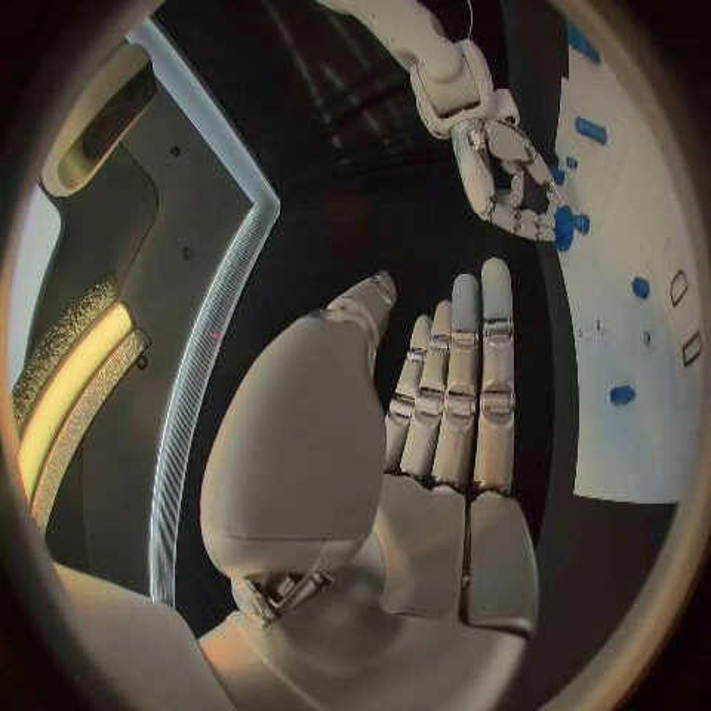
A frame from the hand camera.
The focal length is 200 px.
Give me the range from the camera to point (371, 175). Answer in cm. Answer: 115.0 centimetres
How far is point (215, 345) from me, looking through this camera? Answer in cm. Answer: 103.0 centimetres
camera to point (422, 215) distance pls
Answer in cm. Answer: 85.9 centimetres
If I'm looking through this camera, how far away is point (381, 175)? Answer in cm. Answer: 110.8 centimetres
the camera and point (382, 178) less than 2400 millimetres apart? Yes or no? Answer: Yes
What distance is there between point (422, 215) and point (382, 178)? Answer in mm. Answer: 452 millimetres
